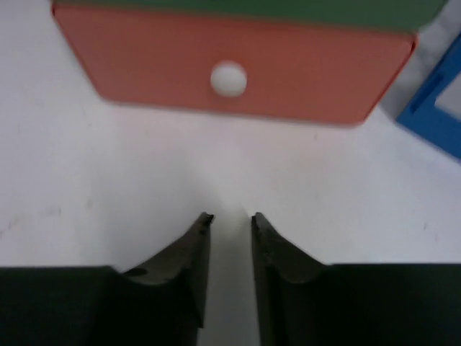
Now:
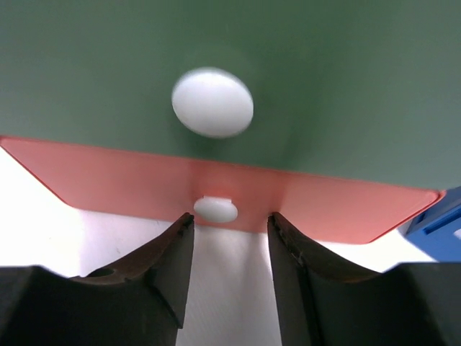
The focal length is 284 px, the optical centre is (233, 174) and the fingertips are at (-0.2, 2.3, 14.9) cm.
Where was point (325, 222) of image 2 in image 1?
[318, 99]
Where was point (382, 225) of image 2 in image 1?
[368, 99]
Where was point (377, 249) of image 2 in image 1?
[371, 136]
